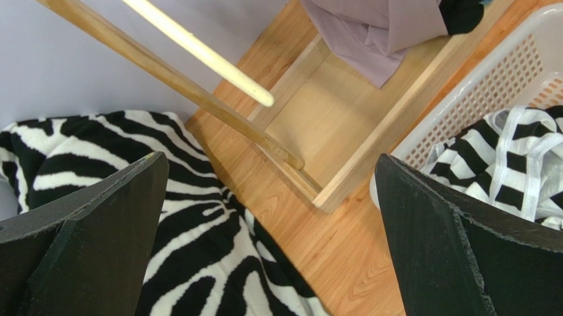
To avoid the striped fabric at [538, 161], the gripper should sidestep left.
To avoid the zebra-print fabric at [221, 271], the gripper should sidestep right.
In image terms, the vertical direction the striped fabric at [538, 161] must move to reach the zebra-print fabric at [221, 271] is down.
